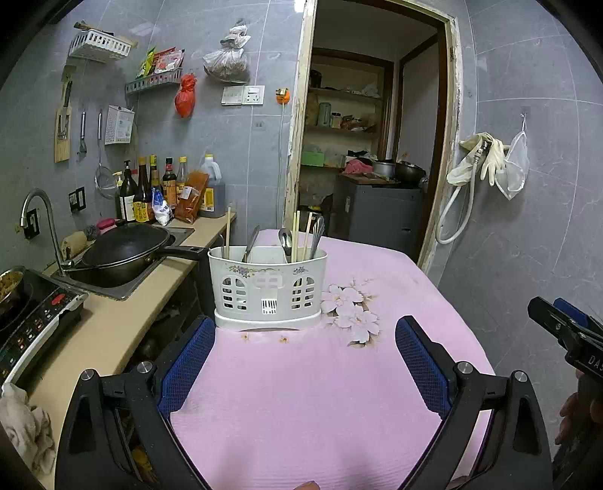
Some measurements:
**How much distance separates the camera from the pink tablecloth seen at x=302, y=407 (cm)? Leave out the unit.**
24.5

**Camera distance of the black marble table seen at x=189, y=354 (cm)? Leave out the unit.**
not in view

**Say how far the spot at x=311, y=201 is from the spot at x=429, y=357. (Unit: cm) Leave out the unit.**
210.9

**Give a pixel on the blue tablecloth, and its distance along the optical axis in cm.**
not in the image

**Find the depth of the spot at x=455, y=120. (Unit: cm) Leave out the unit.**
77.1

